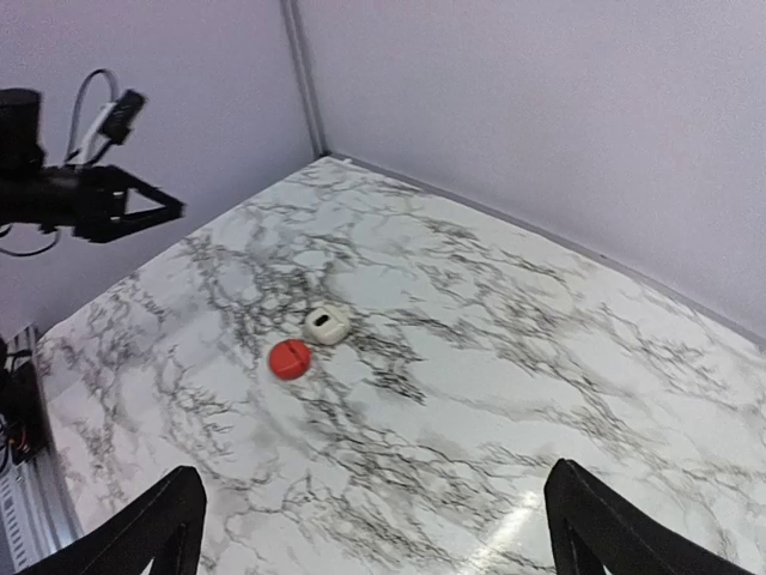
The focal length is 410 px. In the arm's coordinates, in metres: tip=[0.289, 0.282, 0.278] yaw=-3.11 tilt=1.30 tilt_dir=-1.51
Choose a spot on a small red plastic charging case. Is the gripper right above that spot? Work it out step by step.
Small red plastic charging case: pixel (291, 356)
Where the gripper would land: below the image
Gap right in the image ~ -0.121 m
Gap up in the image ~ 0.250 m
Image right, in the arm's axes = (cos(yaw), sin(yaw)) = (cos(-3.11), sin(-3.11)) = (-1.000, -0.032)
Image up, in the arm's axes = (-sin(yaw), cos(yaw)) = (0.032, -1.000)
Move = gap right * image right + gap up * image up = -0.121 * (-1.000, -0.032) + 0.250 * (0.032, -1.000) = (0.129, -0.246) m
Goal = tip + move = (0.289, 0.282) + (0.129, -0.246) = (0.418, 0.036) m
Length of the move = sqrt(0.129**2 + (-0.246)**2) = 0.278 m
Lined up (within 0.02 m)? 0.278 >= 0.02, so no
